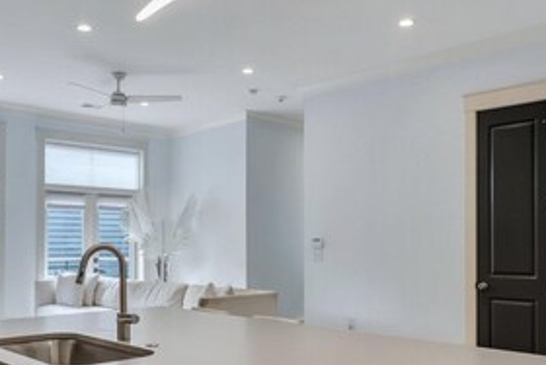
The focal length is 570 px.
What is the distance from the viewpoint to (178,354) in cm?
180

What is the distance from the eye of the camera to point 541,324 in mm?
4492

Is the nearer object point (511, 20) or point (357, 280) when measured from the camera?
point (511, 20)

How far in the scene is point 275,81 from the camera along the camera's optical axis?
19.9 feet

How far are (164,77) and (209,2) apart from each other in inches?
75.0

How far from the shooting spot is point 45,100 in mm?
6520

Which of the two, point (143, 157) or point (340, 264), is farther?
point (143, 157)

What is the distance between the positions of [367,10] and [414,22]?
0.46 meters

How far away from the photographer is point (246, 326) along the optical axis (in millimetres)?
2441

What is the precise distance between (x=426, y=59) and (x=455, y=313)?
2243mm

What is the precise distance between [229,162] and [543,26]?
4067mm

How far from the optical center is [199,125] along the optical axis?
7.99 metres

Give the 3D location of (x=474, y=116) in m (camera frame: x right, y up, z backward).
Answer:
(1.66, 0.53, -4.99)

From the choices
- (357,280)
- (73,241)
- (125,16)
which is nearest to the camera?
(125,16)

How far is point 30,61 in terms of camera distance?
16.8 feet

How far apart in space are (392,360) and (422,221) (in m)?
3.61

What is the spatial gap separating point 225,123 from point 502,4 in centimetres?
418

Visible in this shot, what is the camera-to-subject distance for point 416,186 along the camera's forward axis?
5298mm

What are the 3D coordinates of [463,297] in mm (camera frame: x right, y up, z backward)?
(1592, -993, -4876)

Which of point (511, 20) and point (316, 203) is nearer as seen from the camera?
point (511, 20)

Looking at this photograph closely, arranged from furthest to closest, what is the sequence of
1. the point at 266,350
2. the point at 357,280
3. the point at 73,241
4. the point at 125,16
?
1. the point at 73,241
2. the point at 357,280
3. the point at 125,16
4. the point at 266,350

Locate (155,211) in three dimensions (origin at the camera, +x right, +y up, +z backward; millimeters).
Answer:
(-1759, -448, -8224)

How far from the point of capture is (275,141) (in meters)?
7.82
